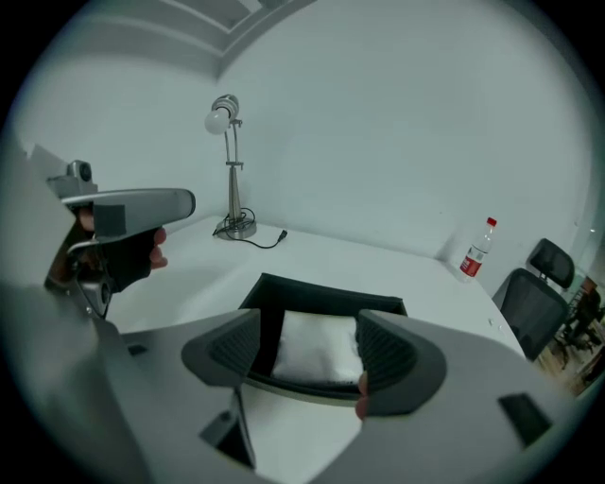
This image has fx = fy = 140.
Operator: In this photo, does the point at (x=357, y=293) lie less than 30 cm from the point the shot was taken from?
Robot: Yep.
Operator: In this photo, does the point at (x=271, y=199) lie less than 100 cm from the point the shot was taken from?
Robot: Yep.
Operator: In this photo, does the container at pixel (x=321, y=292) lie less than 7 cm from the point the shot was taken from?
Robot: Nope.
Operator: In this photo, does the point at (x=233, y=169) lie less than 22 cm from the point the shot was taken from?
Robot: Nope.
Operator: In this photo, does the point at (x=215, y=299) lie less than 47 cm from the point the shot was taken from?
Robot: Yep.
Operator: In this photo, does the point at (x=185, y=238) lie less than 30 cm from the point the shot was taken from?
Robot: Nope.
